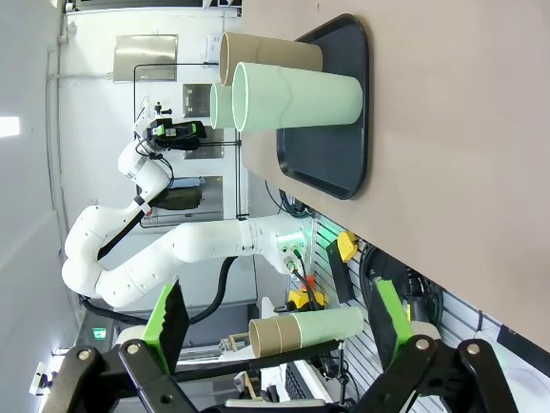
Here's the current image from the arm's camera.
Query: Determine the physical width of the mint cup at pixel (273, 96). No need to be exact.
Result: 0.07 metres
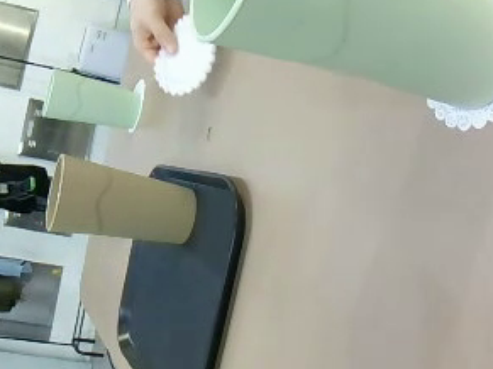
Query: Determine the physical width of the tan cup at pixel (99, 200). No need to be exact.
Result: 0.07 metres
